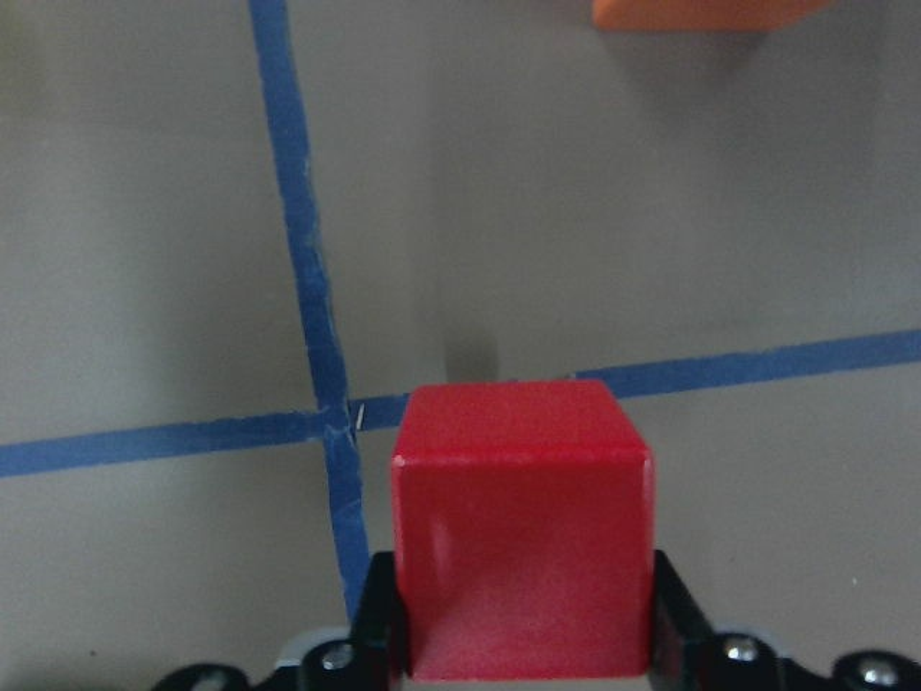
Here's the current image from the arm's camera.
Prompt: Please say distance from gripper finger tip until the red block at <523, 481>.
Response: 1.7 in.

